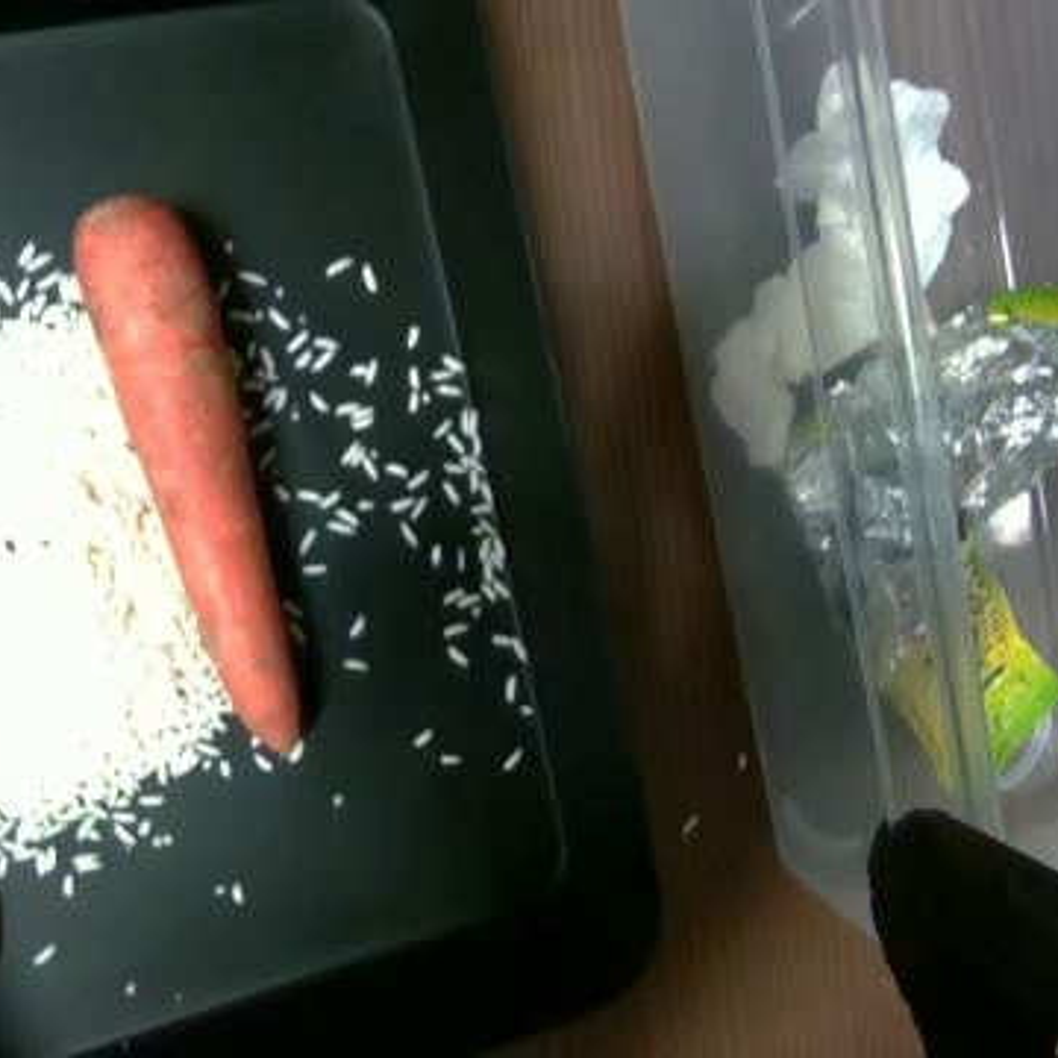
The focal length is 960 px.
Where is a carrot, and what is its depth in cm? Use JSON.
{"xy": [136, 254], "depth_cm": 21.5}
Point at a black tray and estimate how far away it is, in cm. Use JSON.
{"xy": [442, 924], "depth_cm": 26.7}
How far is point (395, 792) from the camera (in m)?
0.26
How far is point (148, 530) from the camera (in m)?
0.24
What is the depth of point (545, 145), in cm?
26.0
